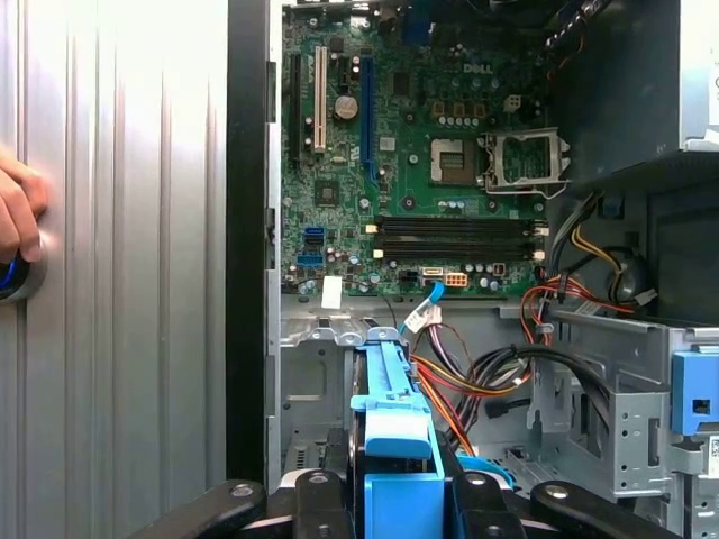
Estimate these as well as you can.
### What's the range from the camera to the spot at column 124, row 45? Use millimeters.
384mm

### How far does the camera sit from the spot at column 285, row 107? Use millimeters.
376mm

### Tell me if the spot at column 71, row 284 is nearer to the camera than 200mm.
no

### Less than 700mm from the camera: is that where the spot at column 480, row 281 is?
yes

